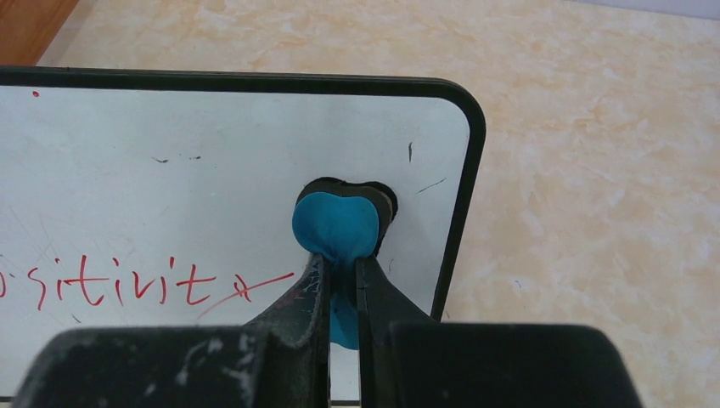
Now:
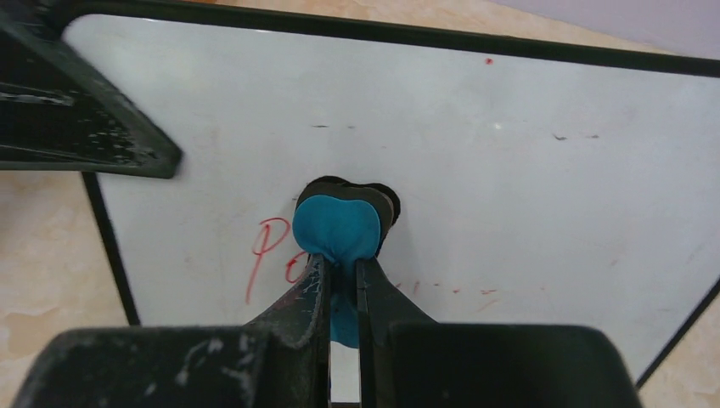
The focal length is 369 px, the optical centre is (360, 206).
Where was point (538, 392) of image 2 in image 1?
on the gripper
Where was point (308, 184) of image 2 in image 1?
moved
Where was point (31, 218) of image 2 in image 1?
out of view
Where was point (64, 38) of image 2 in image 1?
moved
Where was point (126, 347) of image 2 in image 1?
on the gripper
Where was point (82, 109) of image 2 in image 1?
moved
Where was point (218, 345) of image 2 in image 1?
on the gripper
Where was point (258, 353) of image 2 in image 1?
on the gripper
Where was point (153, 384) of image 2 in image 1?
on the gripper
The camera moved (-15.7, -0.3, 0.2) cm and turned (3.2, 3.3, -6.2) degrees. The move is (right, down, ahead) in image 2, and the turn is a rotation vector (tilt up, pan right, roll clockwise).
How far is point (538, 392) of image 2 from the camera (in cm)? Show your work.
In image 1: it moves with the camera, so can't triangulate
Depth ~ 3.1 cm
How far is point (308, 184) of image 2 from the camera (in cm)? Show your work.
In image 1: it moved, so can't triangulate
Depth ~ 14.0 cm
